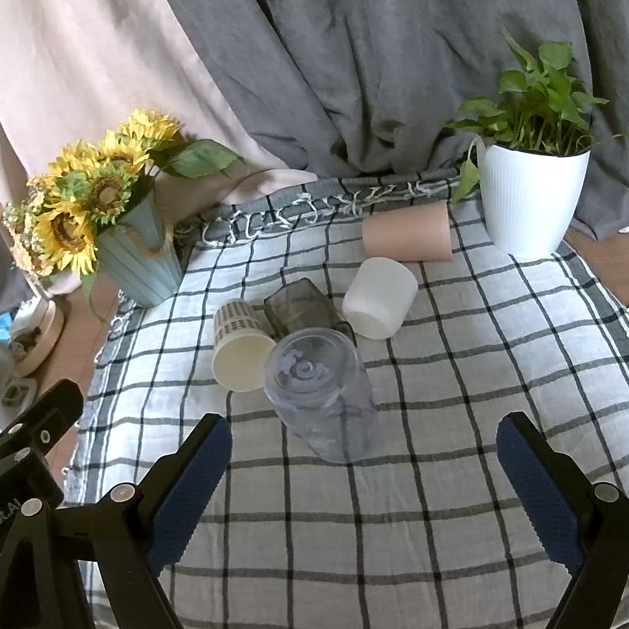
depth of the potted plant at (x=530, y=174)
Use centimeters.
Its depth is about 33 centimetres.
Before I do anything, I need to know how wide the white cup at (x=382, y=291) is. Use centimeters.
Probably around 6 centimetres.
For the white cup at (x=382, y=291) and the checked cloth at (x=402, y=563), which is farther from the camera?
The white cup is deeper.
